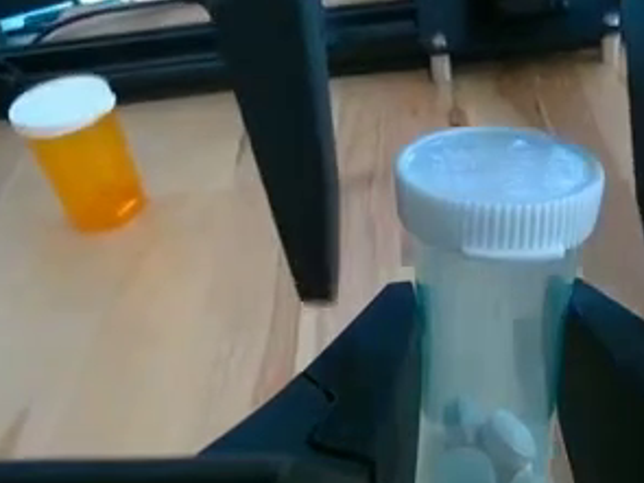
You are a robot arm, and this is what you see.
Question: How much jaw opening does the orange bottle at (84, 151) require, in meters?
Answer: 0.039 m

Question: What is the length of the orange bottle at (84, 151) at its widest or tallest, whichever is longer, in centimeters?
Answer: 7.5 cm

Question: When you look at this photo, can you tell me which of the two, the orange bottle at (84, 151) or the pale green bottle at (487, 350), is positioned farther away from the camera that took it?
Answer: The orange bottle

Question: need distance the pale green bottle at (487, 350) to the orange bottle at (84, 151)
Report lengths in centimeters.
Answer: 28.4 cm

